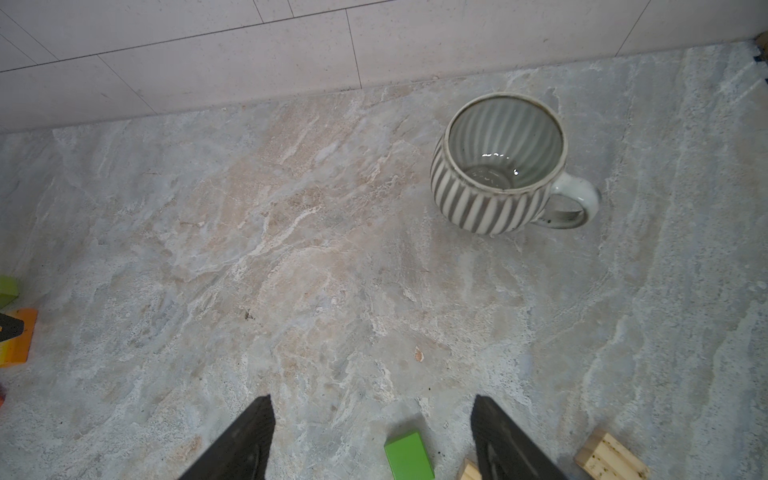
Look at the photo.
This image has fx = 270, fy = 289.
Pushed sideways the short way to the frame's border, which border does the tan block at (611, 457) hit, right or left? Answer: Right
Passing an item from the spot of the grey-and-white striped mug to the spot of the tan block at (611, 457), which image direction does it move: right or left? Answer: Right
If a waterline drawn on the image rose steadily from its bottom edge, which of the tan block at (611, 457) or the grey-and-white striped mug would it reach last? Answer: The grey-and-white striped mug
